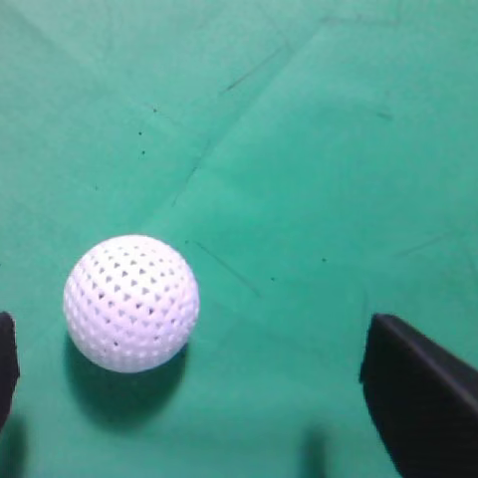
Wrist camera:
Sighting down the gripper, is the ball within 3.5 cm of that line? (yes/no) Yes
